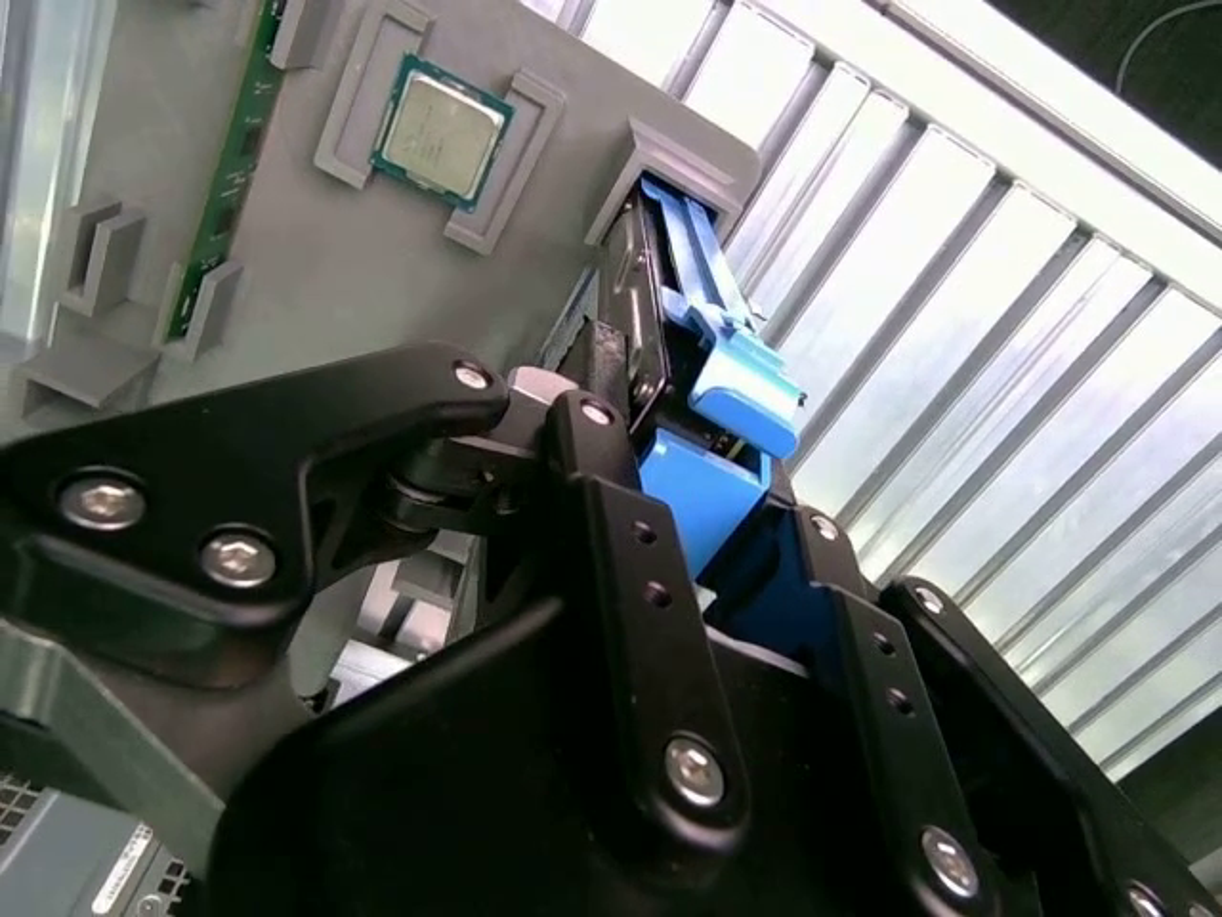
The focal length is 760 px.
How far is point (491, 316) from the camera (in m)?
0.288
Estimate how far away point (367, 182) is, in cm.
26.0
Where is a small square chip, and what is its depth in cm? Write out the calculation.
Pixel: (443, 128)
Opposite edges: (388, 111), (493, 156)
Apparent size = sqrt((493 - 388)^2 + (156 - 111)^2) = 114 px
Real size: about 3.6 cm
Depth = focal length * real size / apparent size = 760 * 3.6 / 114 = 24.0 cm
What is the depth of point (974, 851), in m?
0.070
